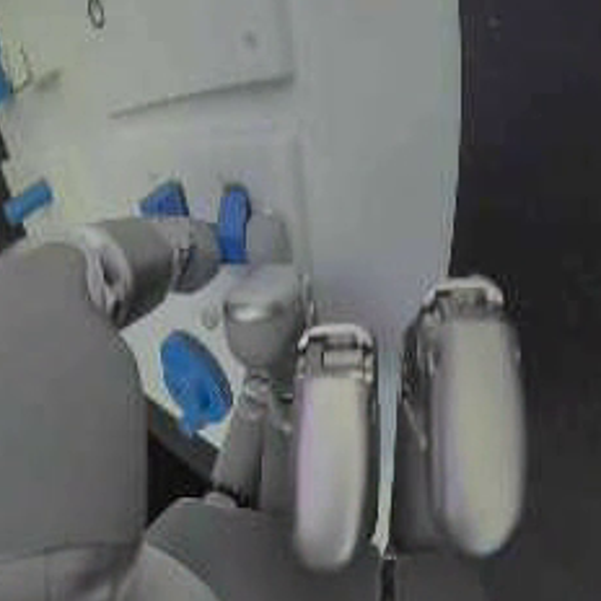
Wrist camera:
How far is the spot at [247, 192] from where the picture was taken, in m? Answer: The distance from the camera to the spot at [247, 192] is 0.129m.
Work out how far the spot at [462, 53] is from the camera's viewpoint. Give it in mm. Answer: The camera is separated from the spot at [462, 53] by 82mm.
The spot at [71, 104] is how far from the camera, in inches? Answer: The camera sees the spot at [71, 104] at a depth of 6.5in.
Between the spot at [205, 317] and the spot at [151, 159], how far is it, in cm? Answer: The distance separating the spot at [151, 159] and the spot at [205, 317] is roughly 6.9cm.
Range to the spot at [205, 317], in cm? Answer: The range from the camera to the spot at [205, 317] is 17.1cm.
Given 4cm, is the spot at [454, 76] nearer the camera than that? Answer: no
